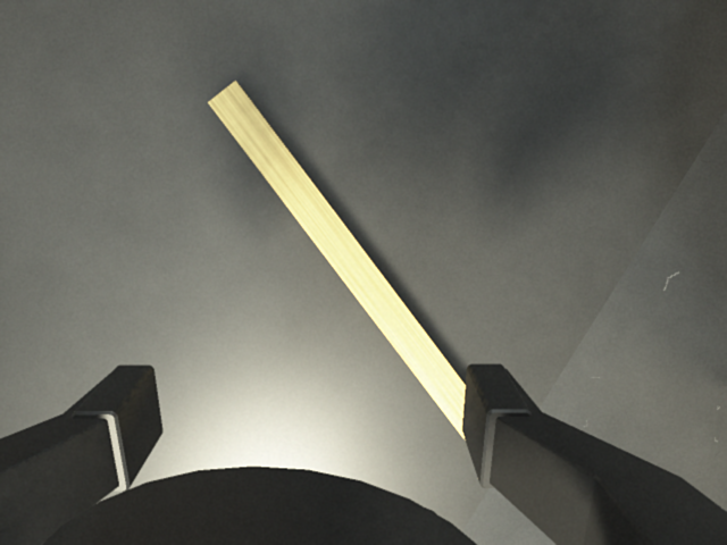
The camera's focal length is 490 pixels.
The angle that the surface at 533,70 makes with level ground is 0 deg.
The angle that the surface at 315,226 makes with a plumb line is 90 deg.
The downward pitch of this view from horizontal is 84 deg.
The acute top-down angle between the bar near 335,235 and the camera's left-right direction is 53 deg.
